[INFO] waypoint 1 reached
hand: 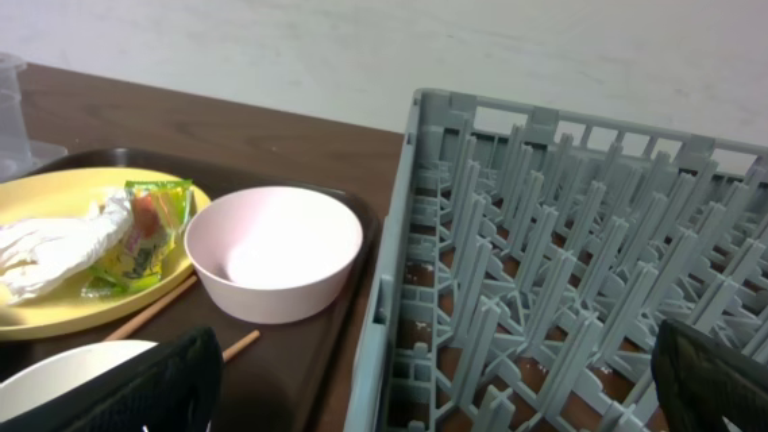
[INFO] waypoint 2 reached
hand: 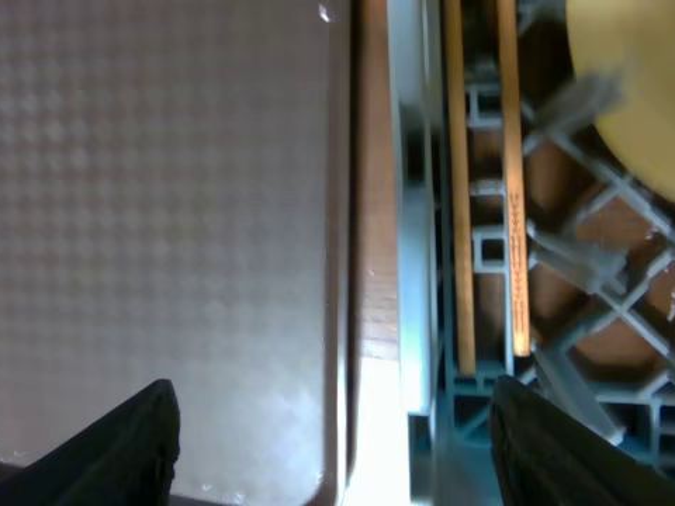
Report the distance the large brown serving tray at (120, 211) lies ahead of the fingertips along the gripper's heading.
0.176 metres or so.
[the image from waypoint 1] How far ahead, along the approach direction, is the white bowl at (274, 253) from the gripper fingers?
Approximately 0.229 metres.
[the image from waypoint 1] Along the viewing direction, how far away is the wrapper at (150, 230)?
Roughly 0.338 metres from the viewpoint.
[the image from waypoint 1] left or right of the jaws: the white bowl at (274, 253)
Left, judging by the image.
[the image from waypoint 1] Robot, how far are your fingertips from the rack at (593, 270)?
That's about 0.283 metres.
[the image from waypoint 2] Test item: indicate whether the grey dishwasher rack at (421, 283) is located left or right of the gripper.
I'd say right.
